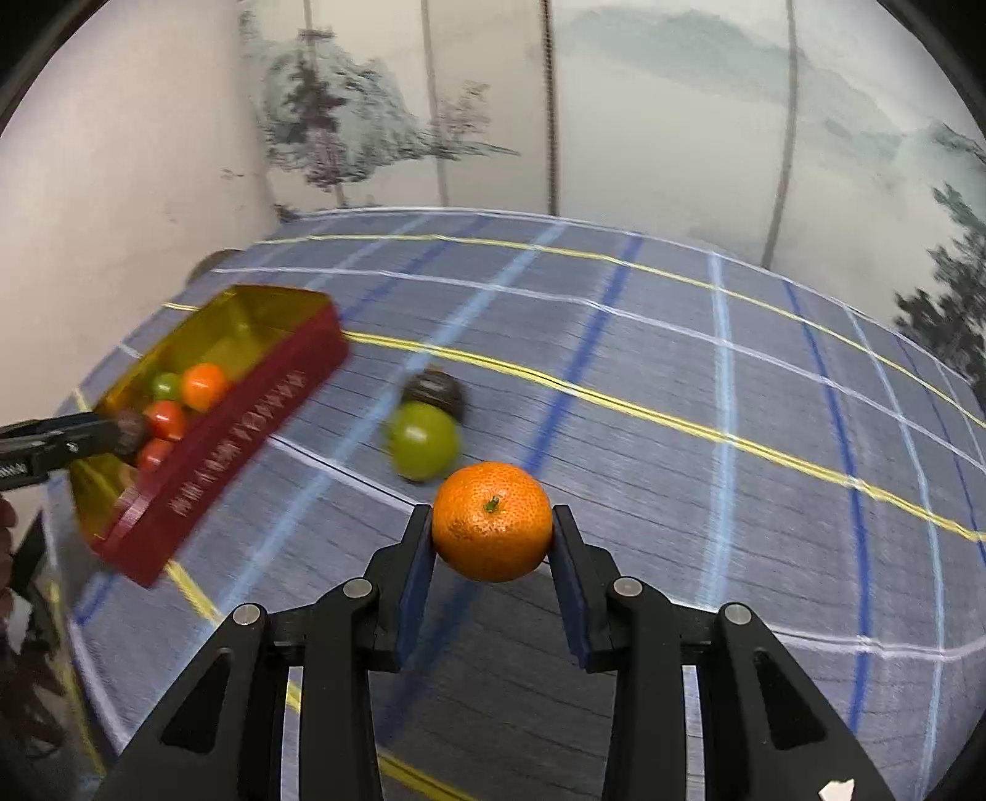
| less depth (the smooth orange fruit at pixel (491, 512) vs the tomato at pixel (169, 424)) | smooth orange fruit |
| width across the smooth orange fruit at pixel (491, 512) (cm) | 4 |
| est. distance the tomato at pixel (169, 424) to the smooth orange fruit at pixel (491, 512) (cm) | 26 |
